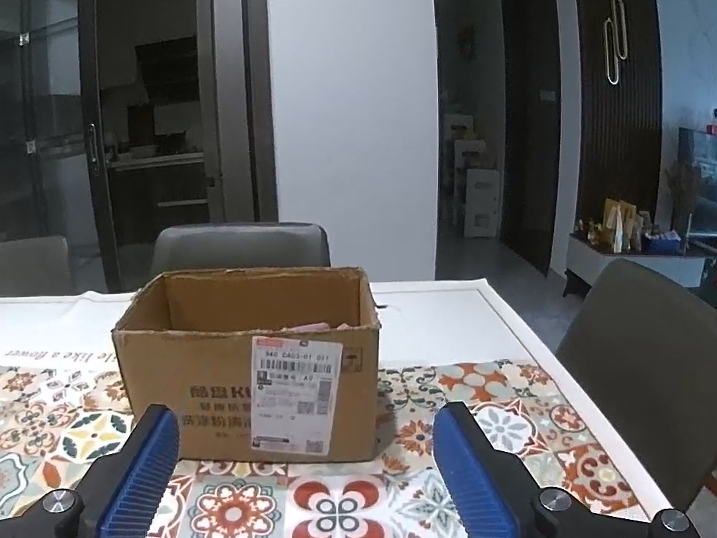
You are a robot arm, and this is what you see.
Input: Does the part of the cardboard box at (190,355) fall inside the left half of the frame?
Output: Yes
Input: If this photo were rotated 180 degrees, would the patterned tile-print cloth at (15,433) end up left of centre?
Output: No
